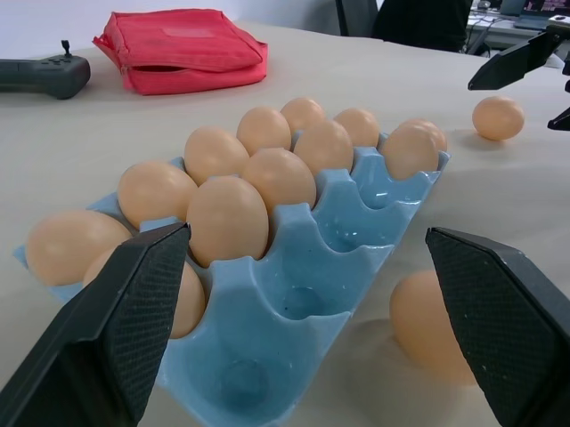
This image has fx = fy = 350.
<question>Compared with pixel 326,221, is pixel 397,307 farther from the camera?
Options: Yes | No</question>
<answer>No</answer>
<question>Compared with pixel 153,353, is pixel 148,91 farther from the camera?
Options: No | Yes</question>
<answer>Yes</answer>
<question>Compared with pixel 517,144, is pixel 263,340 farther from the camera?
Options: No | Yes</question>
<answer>No</answer>
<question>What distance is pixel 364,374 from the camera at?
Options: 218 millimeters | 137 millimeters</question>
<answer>137 millimeters</answer>
